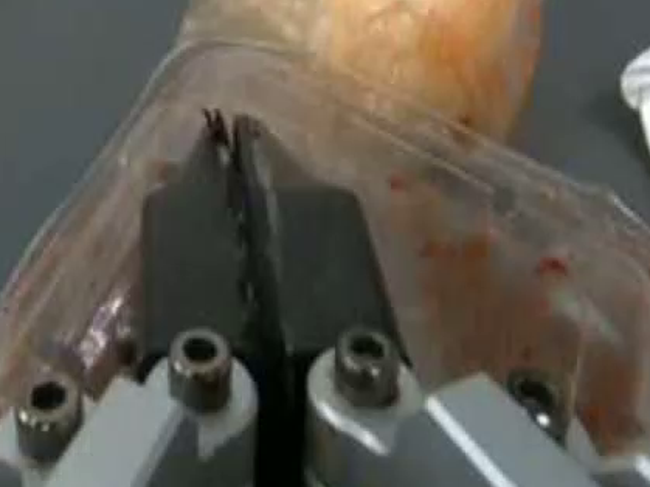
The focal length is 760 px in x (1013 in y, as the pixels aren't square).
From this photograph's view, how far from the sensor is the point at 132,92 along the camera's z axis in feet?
0.68

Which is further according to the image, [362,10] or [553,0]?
[553,0]

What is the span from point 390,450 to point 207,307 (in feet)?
0.09

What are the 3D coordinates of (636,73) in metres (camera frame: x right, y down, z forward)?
(0.074, -0.031, 0.199)

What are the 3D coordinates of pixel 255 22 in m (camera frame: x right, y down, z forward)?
(-0.016, -0.038, 0.168)

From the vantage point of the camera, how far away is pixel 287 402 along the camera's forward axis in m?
0.10

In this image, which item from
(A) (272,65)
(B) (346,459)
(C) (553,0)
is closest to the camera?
(B) (346,459)

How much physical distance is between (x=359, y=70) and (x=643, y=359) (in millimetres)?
71

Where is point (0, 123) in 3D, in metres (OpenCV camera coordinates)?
(-0.090, -0.025, 0.198)

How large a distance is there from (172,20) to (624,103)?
0.410 feet

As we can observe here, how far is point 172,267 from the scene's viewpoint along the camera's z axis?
0.353 ft

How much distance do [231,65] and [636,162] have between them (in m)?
0.10

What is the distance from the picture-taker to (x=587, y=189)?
0.19 m

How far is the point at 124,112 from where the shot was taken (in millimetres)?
205

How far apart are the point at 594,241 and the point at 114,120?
0.395ft

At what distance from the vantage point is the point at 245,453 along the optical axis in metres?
0.09

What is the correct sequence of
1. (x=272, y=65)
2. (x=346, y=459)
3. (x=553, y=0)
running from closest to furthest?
(x=346, y=459) < (x=272, y=65) < (x=553, y=0)

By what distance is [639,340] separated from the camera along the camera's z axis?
16.8 centimetres

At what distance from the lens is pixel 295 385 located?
0.10 m

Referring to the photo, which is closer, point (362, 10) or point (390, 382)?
point (390, 382)

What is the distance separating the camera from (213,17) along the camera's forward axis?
17.6 cm

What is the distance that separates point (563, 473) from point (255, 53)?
0.10m
